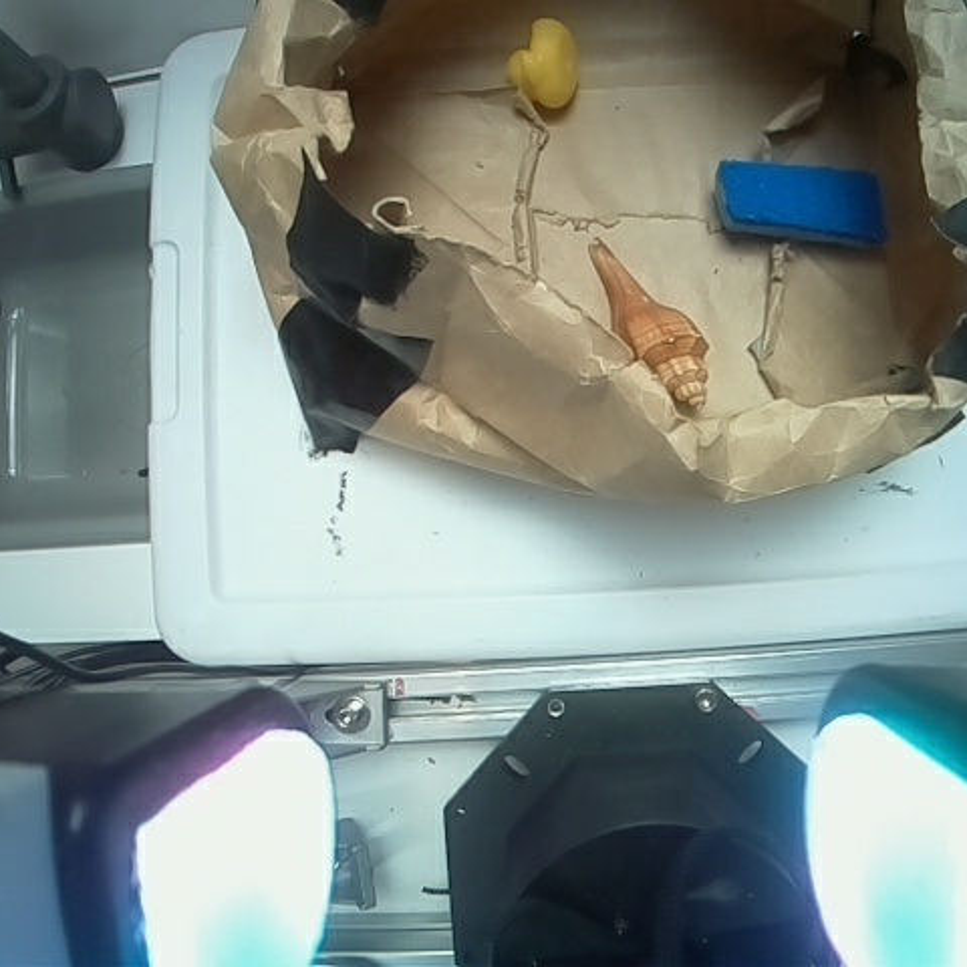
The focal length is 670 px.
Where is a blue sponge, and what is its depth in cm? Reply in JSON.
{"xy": [798, 202], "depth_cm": 27.6}
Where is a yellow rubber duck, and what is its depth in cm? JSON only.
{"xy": [544, 61], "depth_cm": 28.4}
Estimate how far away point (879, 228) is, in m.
0.275
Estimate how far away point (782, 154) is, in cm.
29.2
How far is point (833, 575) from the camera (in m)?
0.301
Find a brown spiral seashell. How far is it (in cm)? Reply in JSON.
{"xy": [653, 333], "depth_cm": 27.3}
